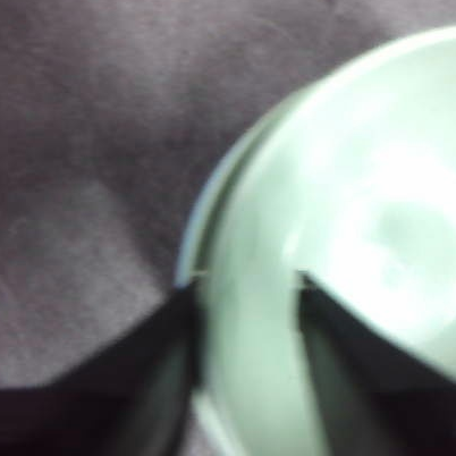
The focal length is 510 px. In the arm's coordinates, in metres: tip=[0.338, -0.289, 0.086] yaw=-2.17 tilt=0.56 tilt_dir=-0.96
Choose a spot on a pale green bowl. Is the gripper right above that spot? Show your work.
Pale green bowl: pixel (431, 178)
Spot straight below the gripper: (238, 286)
Error right in the image ≈ 0.076 m
Error up in the image ≈ 0.037 m
Image right, in the arm's axes = (cos(yaw), sin(yaw)) = (cos(-2.17), sin(-2.17)) = (-0.564, -0.826)
Image up, in the arm's axes = (-sin(yaw), cos(yaw)) = (0.826, -0.564)
Move = error right × image right + error up × image up = 0.076 × (-0.564, -0.826) + 0.037 × (0.826, -0.564) = (-0.012, -0.084) m
Goal = tip + move = (0.338, -0.289) + (-0.012, -0.084) = (0.326, -0.373) m
Distance to move = √((-0.012)² + (-0.084)²) = 0.085 m
Lined up (within 0.02 m)? 0.085 ≥ 0.02, so no
